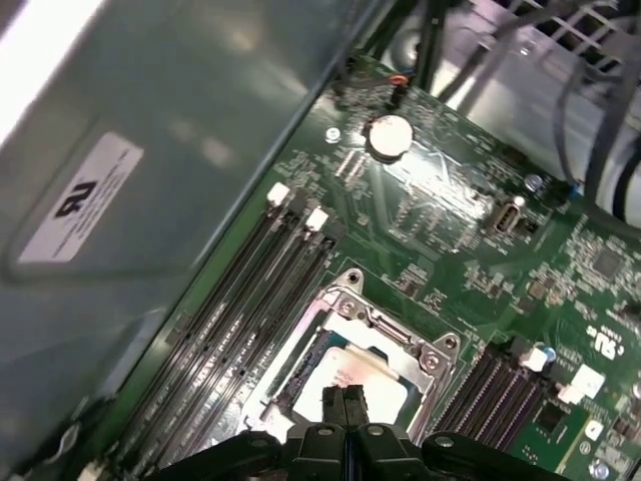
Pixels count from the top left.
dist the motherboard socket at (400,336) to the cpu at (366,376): 24 millimetres.
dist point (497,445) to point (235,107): 185 millimetres.
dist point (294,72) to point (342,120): 48 millimetres.
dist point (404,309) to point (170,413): 121 millimetres.
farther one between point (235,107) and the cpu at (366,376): The cpu at (366,376).
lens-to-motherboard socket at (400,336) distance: 185 millimetres.
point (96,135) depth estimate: 72 millimetres.
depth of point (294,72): 152 millimetres.
